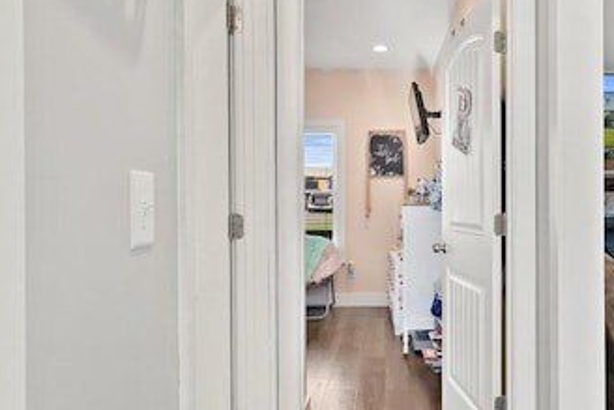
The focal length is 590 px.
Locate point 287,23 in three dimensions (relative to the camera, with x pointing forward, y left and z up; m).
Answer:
(2.09, 0.06, 0.63)

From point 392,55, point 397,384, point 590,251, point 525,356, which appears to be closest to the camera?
point 590,251

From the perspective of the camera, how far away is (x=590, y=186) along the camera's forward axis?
1.68 m

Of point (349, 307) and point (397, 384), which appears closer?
point (397, 384)

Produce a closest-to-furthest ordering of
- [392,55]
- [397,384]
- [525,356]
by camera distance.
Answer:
[525,356]
[397,384]
[392,55]

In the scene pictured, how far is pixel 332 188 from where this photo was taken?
6.38 m

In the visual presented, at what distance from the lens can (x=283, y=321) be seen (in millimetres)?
2081

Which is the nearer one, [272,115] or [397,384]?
[272,115]

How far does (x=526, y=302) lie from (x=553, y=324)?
0.84 ft

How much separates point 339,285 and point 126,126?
5477mm

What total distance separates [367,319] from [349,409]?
2.50m

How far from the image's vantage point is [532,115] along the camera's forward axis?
78.6 inches

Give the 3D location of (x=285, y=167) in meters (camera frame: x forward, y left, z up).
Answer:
(2.08, 0.07, 0.13)

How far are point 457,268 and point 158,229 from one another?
188cm

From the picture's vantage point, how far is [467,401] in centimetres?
250

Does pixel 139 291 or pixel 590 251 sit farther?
pixel 590 251

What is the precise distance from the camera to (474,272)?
95.2 inches

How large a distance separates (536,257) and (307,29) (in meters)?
3.68

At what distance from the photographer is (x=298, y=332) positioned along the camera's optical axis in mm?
2106

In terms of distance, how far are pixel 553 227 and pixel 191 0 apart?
4.40 ft

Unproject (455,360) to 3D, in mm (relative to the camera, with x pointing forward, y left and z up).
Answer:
(2724, -707, -737)

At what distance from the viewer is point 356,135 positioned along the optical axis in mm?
6376

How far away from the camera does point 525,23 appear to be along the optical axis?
2.00m
